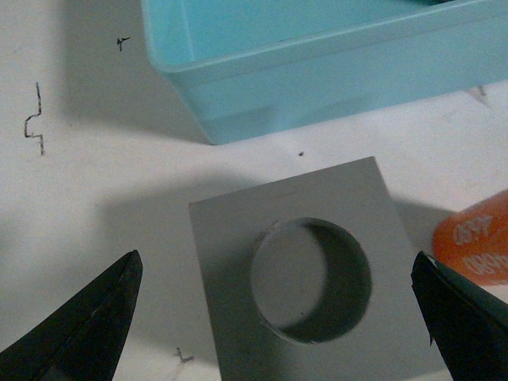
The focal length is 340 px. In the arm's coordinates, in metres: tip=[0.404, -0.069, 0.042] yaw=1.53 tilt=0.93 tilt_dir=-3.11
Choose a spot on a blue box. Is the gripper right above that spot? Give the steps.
Blue box: pixel (266, 55)
Where the gripper would land: (268, 279)
Error right in the picture ≈ 0.001 m
Error up in the picture ≈ 0.095 m
Picture right, in the arm's axes = (cos(yaw), sin(yaw)) = (cos(1.53), sin(1.53)) = (0.041, 0.999)
Picture up, in the arm's axes = (-sin(yaw), cos(yaw)) = (-0.999, 0.041)
Move = error right × picture right + error up × picture up = 0.001 × (0.041, 0.999) + 0.095 × (-0.999, 0.041) = (-0.095, 0.005) m
New position = tip + move = (0.404, -0.069) + (-0.095, 0.005) = (0.309, -0.064) m
Length of the move = √((-0.095)² + 0.005²) = 0.095 m
Lined up (within 0.02 m)? 0.095 ≥ 0.02, so no
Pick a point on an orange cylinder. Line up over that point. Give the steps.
Orange cylinder: pixel (469, 242)
Where the gripper would land: (268, 279)
Error right in the picture ≈ 0.105 m
Error up in the picture ≈ 0.021 m
Picture right, in the arm's axes = (cos(yaw), sin(yaw)) = (cos(1.53), sin(1.53)) = (0.041, 0.999)
Picture up, in the arm's axes = (-sin(yaw), cos(yaw)) = (-0.999, 0.041)
Move = error right × picture right + error up × picture up = 0.105 × (0.041, 0.999) + 0.021 × (-0.999, 0.041) = (-0.017, 0.106) m
New position = tip + move = (0.404, -0.069) + (-0.017, 0.106) = (0.387, 0.037) m
Length of the move = √((-0.017)² + 0.106²) = 0.107 m
Lined up already (within 0.02 m)? 0.107 ≥ 0.02, so no
